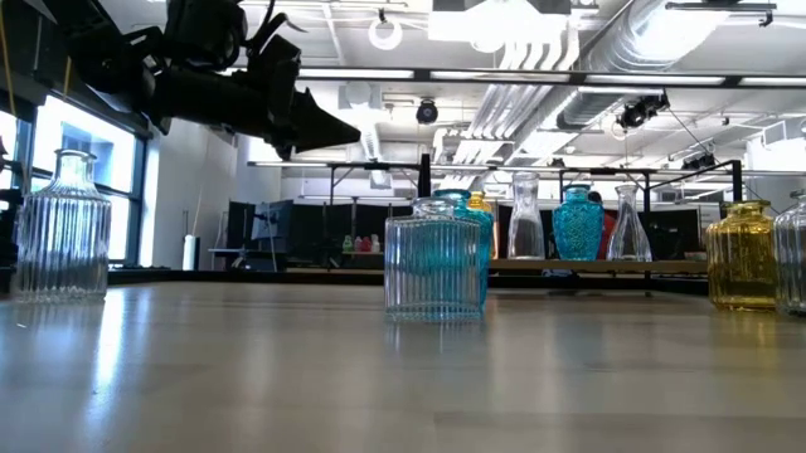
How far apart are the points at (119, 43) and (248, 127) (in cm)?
13.6
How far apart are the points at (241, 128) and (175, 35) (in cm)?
11.3
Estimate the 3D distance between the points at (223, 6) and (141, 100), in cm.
13.1
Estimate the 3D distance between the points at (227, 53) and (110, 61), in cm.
10.8
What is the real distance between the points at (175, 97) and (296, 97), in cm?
11.9
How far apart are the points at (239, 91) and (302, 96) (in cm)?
6.4
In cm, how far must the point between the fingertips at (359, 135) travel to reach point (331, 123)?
3.6
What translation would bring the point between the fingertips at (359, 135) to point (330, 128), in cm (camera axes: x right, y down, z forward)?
-3.0, -0.2, -2.1
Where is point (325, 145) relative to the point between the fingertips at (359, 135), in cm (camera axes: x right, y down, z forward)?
-3.9, 1.2, -0.3
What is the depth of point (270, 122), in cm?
38.3
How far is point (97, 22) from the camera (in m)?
0.402
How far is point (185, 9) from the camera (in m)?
0.427
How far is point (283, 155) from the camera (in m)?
0.517
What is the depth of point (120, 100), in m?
0.412
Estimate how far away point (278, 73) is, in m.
0.373
